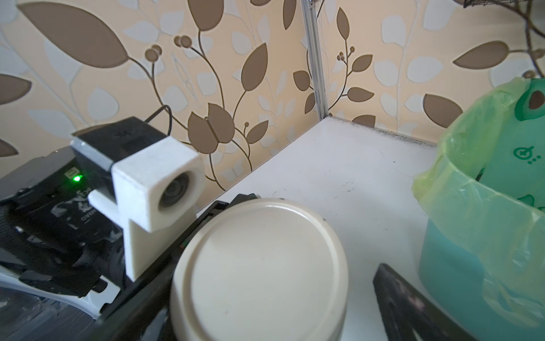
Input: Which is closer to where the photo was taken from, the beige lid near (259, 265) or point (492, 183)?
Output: the beige lid near (259, 265)
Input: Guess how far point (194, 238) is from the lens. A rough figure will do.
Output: 10 centimetres
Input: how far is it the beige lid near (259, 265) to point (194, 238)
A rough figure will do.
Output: 4 centimetres
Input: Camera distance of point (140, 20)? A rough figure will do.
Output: 44 centimetres
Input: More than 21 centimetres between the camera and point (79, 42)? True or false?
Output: true
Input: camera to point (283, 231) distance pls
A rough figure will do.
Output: 10 centimetres
